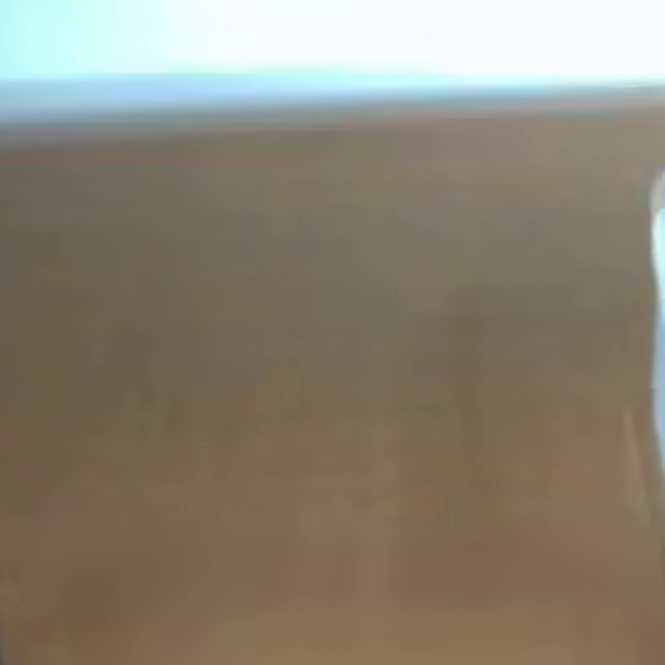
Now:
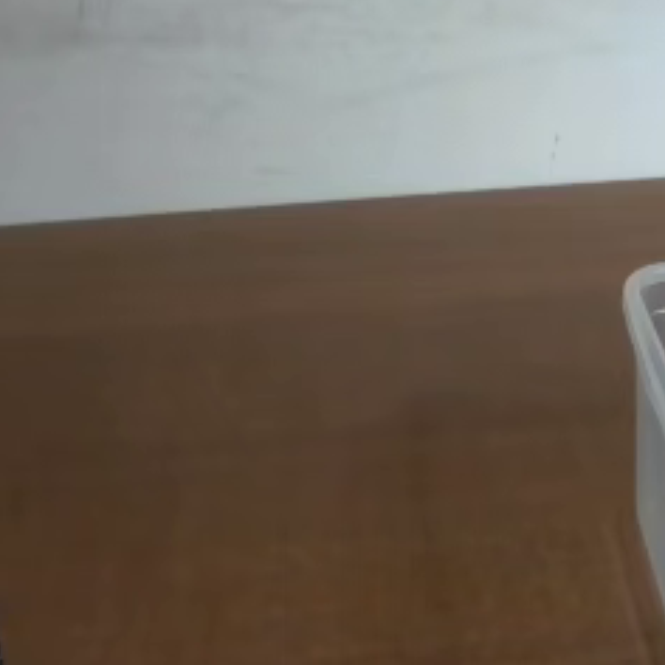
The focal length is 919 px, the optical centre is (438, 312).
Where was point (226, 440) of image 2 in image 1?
[285, 319]
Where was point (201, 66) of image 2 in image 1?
out of view
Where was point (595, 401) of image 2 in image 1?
[622, 295]
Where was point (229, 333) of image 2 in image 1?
[283, 213]
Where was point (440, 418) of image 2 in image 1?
[479, 305]
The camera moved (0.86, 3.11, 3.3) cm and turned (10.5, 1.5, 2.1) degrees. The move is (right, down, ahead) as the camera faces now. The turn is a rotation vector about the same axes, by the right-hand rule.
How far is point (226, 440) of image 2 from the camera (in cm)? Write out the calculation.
Same point in image 1: (285, 319)
Lens distortion: small
Corrected for the turn = (285, 319) rotated by (-10.5, -1.5, -2.1) degrees = (260, 496)
Disparity in y = 496 - 440 = 56 px
Pixels from centre = 496 - 312 = 184 px
Depth = (focal length * move down - pixels from centre * move ahead) / disparity = (919 * 3.11 - 184 * 3.3) / 56 = (2858.09 - 607.2) / 56 = 2250.89 / 56 = 40.2 cm
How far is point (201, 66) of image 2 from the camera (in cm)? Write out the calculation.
Same point in image 1: out of view, so can't triangulate
Depth ~ 57.7 cm
